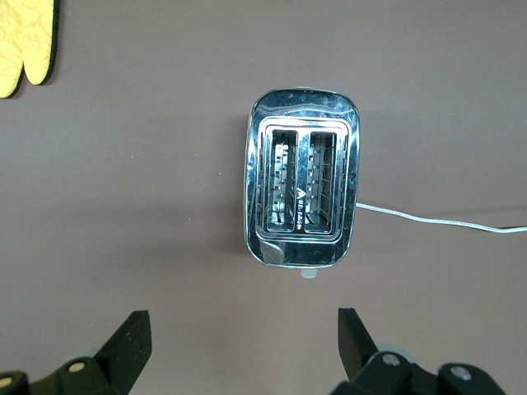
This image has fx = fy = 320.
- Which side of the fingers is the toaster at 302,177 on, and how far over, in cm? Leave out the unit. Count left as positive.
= -6.3
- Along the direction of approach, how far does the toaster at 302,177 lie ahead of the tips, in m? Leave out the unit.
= 0.273
